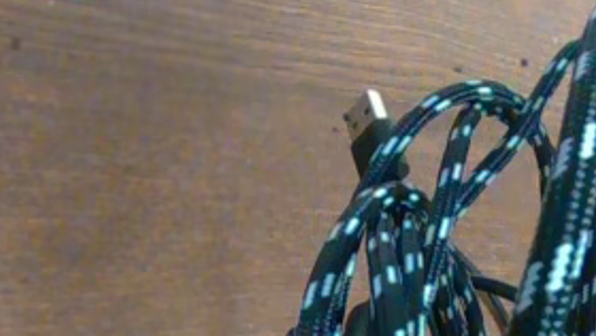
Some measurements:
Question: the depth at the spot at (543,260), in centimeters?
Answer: Somewhere near 6.5 centimeters.

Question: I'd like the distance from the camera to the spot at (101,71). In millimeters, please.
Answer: Its depth is about 289 millimeters.

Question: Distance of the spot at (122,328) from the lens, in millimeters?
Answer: It's 245 millimeters away.

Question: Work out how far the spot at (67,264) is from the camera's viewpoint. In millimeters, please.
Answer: Roughly 249 millimeters from the viewpoint.

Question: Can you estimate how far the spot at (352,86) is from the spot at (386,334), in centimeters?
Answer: 25.3 centimeters or so.

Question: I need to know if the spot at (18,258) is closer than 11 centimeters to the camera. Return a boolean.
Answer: false

